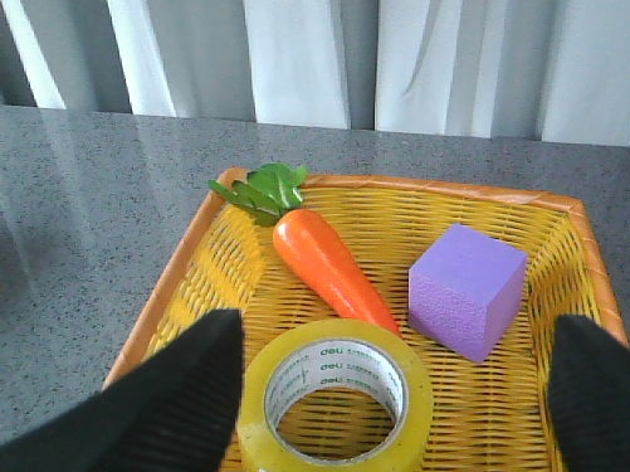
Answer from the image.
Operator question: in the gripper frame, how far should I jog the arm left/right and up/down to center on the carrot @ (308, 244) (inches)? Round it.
The gripper should go 3 inches to the left and 4 inches down.

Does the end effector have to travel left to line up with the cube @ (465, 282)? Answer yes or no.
No.

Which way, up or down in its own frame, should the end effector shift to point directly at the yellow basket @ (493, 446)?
It's down.

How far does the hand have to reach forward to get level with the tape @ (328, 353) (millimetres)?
It's 234 millimetres.

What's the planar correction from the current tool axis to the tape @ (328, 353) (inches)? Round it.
To center the tape @ (328, 353) on the tool axis, the gripper moves 2 inches to the left and 6 inches down.

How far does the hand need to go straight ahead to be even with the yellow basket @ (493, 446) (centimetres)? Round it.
Around 21 centimetres to go.

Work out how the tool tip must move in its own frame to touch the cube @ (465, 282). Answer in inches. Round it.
In the end effector's own frame, reaching the cube @ (465, 282) takes a move of 2 inches to the right, 5 inches down and 11 inches forward.

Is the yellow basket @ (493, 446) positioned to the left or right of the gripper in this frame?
Should be right.

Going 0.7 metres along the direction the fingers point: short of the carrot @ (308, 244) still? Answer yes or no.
No.

